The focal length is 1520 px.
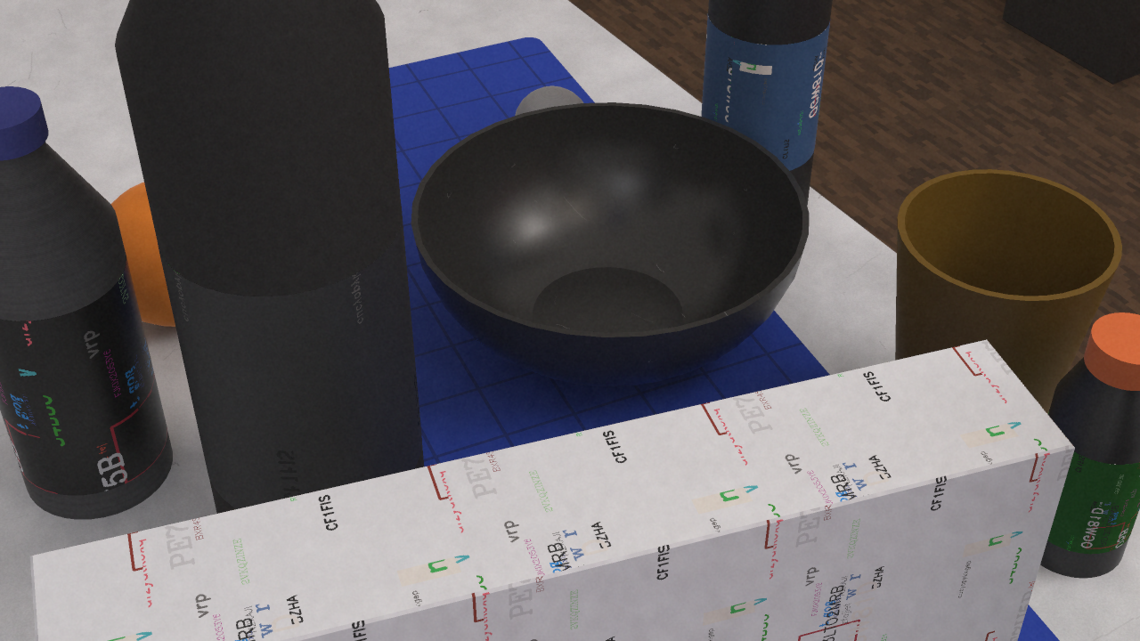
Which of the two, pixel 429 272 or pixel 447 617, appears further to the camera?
pixel 429 272

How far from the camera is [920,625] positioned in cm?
45.7

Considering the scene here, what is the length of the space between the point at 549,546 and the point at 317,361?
17.3 centimetres

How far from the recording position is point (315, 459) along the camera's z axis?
571mm

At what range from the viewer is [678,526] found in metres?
0.402

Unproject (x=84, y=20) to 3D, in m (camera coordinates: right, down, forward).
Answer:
(-0.313, -0.193, 0.980)

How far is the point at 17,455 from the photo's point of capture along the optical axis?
25.24 inches

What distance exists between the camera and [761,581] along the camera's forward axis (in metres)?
0.419

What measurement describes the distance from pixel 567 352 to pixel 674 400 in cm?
8.1

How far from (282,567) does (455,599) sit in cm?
4.6

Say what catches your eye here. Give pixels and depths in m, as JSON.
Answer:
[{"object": "bottle", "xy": [1101, 451], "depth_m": 0.580}, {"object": "cup", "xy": [1007, 256], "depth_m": 0.675}]

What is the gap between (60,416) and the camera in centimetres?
61.1

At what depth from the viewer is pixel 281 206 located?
0.496 m

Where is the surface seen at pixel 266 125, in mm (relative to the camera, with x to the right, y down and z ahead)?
(-95, -61, 476)

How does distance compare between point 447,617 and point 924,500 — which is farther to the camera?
point 924,500

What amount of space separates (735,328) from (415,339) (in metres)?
0.167

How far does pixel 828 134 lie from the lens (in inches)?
91.42

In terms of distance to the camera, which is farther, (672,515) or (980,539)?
(980,539)
